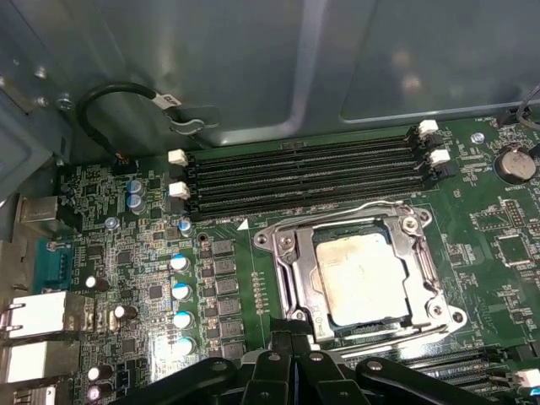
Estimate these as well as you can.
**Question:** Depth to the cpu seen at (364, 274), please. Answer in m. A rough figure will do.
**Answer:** 0.17

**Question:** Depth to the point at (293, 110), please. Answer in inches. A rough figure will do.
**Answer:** 8

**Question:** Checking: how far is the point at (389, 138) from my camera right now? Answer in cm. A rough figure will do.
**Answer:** 21

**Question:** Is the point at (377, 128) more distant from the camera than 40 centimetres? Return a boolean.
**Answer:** False

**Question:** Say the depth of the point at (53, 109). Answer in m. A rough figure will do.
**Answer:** 0.15

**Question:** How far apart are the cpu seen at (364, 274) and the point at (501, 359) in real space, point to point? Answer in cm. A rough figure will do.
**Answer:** 7

